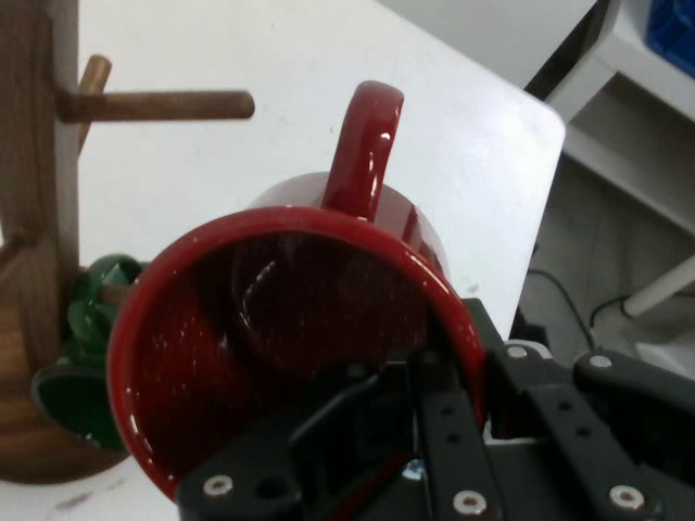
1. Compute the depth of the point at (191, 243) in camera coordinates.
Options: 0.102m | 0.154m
0.154m
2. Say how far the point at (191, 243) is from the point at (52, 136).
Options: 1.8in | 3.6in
3.6in
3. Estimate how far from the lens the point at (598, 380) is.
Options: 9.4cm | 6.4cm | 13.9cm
13.9cm
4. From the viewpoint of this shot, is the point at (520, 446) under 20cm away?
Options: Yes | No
Yes
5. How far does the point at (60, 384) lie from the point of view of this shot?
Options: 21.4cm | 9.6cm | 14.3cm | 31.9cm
31.9cm
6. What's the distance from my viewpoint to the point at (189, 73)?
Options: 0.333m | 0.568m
0.568m
